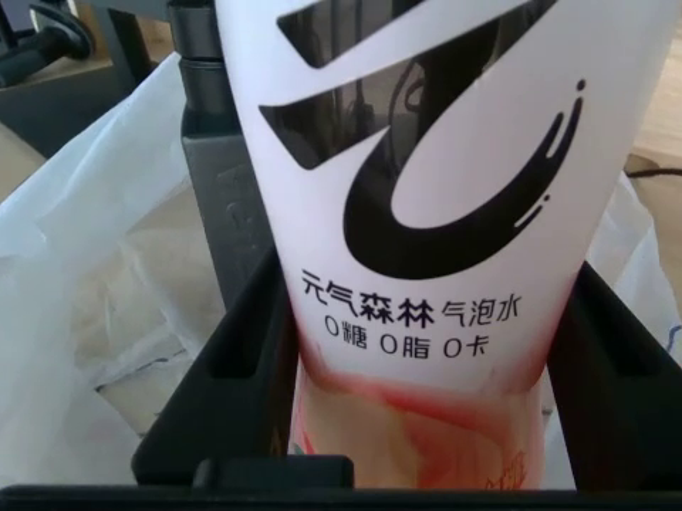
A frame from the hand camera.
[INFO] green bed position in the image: Can't see any green bed.
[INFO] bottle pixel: (x=429, y=212)
